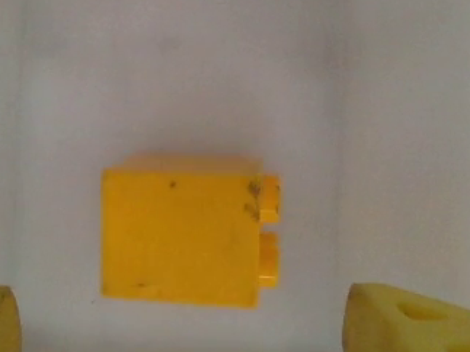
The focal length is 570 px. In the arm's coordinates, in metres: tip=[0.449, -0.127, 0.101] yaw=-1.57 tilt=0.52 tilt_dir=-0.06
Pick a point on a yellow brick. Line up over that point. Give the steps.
Yellow brick: pixel (185, 218)
Going straight down, the gripper lands at: (175, 269)
Offset right in the picture ~ 0.002 m
Offset up in the picture ~ 0.011 m
Picture right, in the arm's axes = (cos(yaw), sin(yaw)) = (cos(-1.57), sin(-1.57)) = (0.001, -1.000)
Picture up, in the arm's axes = (-sin(yaw), cos(yaw)) = (1.000, 0.001)
Move = offset right * picture right + offset up * picture up = 0.002 * (0.001, -1.000) + 0.011 * (1.000, 0.001) = (0.011, -0.002) m
Goal = tip + move = (0.449, -0.127) + (0.011, -0.002) = (0.460, -0.129) m
Length of the move = sqrt(0.011**2 + (-0.002)**2) = 0.011 m
Lined up before moving (within 0.02 m)? 0.011 < 0.02, so yes
